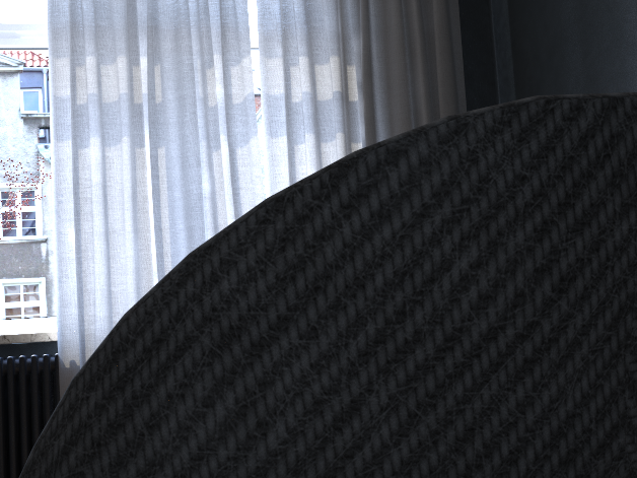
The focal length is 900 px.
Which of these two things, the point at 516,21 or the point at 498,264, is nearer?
the point at 498,264

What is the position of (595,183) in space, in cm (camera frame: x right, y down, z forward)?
(11, -2, 37)

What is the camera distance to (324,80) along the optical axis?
397 cm

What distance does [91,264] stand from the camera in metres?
3.69

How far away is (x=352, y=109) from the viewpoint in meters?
3.97

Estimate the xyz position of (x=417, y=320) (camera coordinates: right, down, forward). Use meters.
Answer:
(0.04, 0.03, 0.35)

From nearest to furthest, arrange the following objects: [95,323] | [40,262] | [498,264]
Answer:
[498,264] → [95,323] → [40,262]

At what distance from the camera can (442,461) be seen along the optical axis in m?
0.36

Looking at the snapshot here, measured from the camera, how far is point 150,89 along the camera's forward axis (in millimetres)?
3823

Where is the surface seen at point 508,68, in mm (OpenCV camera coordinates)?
(894, -801, 4220)

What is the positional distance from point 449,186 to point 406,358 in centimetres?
7

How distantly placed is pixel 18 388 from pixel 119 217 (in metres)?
0.83

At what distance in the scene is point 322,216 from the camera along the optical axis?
1.16 feet

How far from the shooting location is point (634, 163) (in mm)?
374

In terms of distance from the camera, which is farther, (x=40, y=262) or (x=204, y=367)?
(x=40, y=262)

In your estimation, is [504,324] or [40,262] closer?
[504,324]

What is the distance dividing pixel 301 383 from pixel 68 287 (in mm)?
3495

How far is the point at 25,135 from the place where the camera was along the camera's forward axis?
4.14 m

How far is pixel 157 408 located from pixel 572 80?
3.48 m

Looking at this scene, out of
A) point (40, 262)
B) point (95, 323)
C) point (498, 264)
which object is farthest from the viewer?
point (40, 262)

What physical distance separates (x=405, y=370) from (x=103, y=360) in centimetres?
13

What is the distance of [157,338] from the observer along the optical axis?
0.37 meters

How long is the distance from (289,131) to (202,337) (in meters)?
3.59
